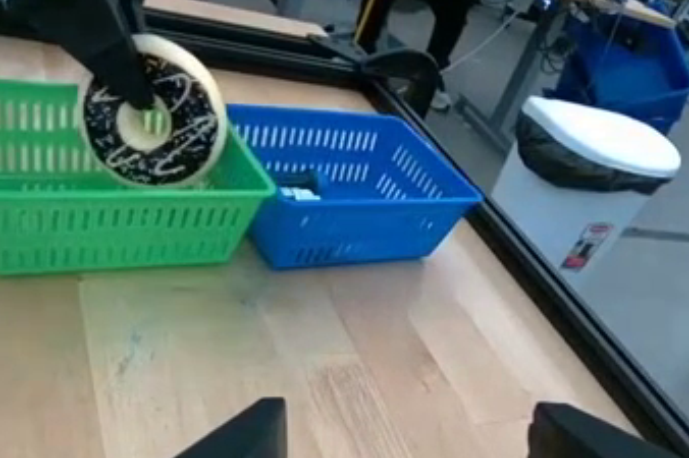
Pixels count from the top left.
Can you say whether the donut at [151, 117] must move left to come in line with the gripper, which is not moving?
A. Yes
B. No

B

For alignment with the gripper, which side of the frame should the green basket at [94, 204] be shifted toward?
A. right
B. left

A

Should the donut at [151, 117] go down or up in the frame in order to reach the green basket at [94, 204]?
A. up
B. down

B

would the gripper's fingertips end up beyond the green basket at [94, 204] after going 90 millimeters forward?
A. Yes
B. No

B

